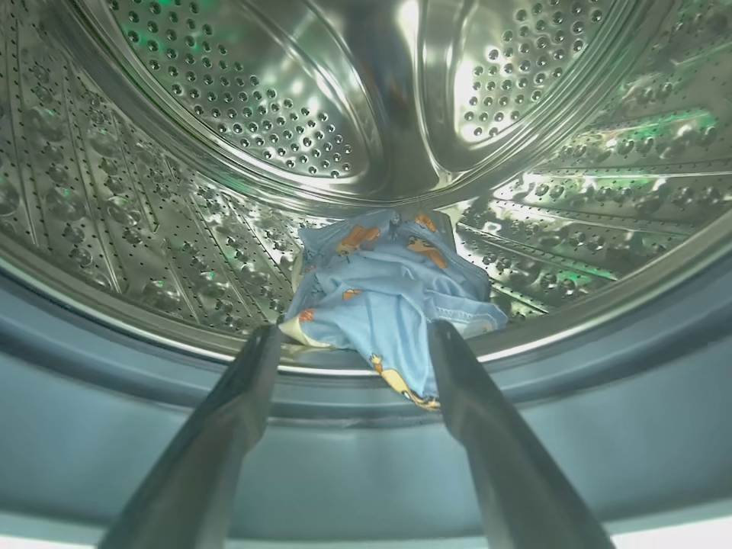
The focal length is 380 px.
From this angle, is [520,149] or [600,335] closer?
[600,335]

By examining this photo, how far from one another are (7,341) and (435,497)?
183 mm

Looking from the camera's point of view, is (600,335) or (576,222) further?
(576,222)

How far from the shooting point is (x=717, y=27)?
24.9 centimetres

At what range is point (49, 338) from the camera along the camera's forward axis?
152 millimetres

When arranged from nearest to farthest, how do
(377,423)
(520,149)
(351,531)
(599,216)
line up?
(351,531) < (377,423) < (599,216) < (520,149)

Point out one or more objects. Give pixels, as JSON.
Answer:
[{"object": "drum", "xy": [259, 114]}]

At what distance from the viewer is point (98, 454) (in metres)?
0.140

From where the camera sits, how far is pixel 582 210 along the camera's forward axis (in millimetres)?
330

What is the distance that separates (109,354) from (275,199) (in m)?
0.285

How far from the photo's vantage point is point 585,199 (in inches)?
13.04

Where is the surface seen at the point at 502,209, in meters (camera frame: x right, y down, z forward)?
(0.145, -0.070, 0.399)

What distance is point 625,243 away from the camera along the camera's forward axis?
0.951ft

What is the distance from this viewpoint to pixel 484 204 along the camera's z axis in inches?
16.49

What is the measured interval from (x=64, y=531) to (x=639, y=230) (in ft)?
1.217

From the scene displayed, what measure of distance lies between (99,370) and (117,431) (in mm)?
29

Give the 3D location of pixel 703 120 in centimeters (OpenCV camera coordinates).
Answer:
(24.5, -11.1, 26.0)

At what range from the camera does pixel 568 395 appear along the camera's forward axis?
0.541 feet
